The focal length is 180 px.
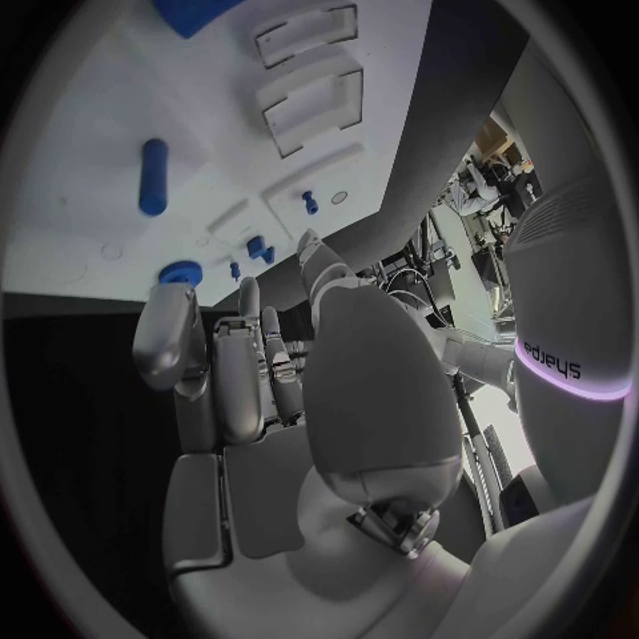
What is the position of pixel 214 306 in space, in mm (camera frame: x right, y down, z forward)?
(-225, -20, 362)

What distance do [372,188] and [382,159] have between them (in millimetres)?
49

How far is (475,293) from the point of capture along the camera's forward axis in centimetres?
259.1

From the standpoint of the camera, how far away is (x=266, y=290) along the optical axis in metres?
0.44

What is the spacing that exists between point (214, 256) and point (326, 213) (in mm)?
161

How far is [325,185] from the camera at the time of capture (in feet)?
0.59

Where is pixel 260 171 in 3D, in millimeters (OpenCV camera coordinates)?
(-50, -106, 135)

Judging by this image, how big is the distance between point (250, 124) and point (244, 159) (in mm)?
27

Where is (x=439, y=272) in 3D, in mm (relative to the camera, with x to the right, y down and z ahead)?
(1125, -333, 1369)

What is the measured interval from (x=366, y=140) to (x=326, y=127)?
0.07m

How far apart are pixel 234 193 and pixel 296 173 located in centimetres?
6.2

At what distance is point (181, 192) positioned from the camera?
10.5 cm

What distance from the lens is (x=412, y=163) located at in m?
0.20

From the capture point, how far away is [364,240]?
1.389 feet

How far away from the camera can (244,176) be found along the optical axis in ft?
0.43

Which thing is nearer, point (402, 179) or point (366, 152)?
point (366, 152)

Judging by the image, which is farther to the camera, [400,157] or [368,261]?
[368,261]

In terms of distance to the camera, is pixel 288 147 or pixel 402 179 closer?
pixel 288 147

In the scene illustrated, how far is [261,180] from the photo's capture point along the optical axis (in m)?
0.14

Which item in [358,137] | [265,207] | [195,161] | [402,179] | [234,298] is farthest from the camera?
[234,298]

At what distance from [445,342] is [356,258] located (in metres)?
0.36

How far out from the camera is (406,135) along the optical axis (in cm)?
14.9

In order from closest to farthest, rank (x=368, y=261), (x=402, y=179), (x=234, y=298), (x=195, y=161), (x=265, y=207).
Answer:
(x=195, y=161) < (x=265, y=207) < (x=402, y=179) < (x=234, y=298) < (x=368, y=261)
